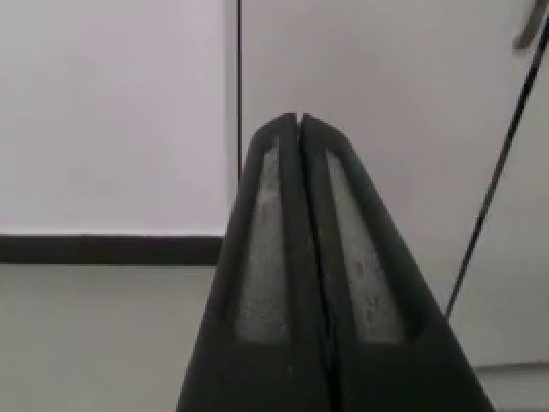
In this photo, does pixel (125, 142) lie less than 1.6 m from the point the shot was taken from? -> Yep.
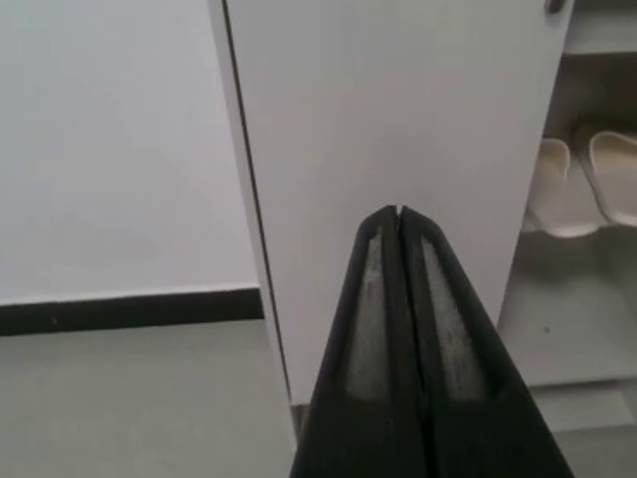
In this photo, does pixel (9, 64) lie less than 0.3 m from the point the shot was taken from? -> Nope.
